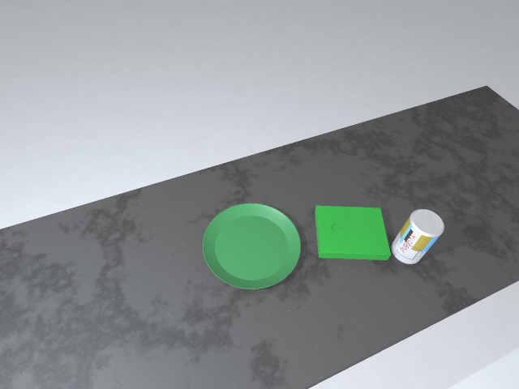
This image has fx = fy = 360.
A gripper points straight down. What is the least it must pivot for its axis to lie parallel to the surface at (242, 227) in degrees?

about 90°

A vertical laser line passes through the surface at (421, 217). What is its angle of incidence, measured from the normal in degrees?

about 0°

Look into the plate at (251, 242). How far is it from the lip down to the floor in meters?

about 0.014 m

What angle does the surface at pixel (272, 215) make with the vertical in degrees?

about 60°

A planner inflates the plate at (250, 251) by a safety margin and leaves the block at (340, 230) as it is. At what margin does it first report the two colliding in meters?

about 0.041 m

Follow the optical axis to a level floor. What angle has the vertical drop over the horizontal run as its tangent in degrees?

about 52°

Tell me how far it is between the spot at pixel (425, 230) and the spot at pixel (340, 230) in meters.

about 0.177 m

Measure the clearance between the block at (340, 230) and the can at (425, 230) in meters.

about 0.013 m

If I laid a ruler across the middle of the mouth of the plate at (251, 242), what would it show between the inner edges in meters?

about 0.209 m

